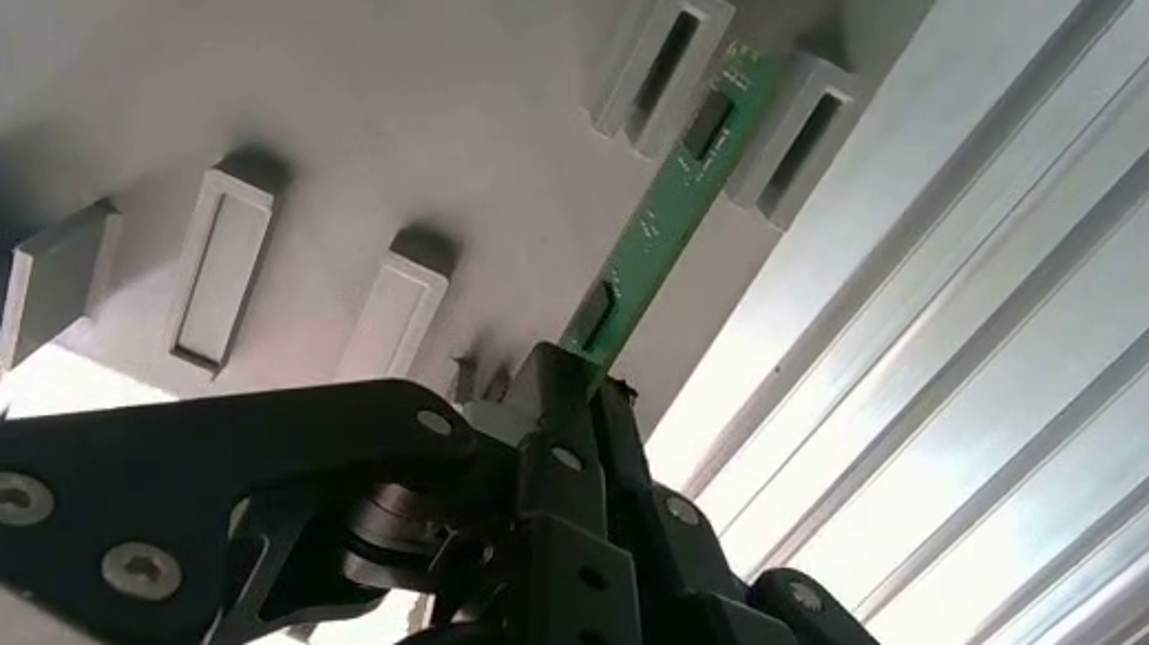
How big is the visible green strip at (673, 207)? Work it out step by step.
Real size ≈ 6.1 cm
Endpoints: (588, 357), (760, 56)
Apparent size = √((760 − 588)² + (357 − 56)²) = 347 px
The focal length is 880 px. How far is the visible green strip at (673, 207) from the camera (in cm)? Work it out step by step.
Depth = focal length × real size ÷ apparent size = 880 × 6.1 ÷ 347 = 15.5 cm
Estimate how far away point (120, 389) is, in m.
0.266
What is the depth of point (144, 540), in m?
0.077
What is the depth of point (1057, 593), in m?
0.288
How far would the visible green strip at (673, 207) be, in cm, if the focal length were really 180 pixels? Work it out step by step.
Depth = focal length × real size ÷ apparent size = 180 × 6.1 ÷ 347 = 3.2 cm
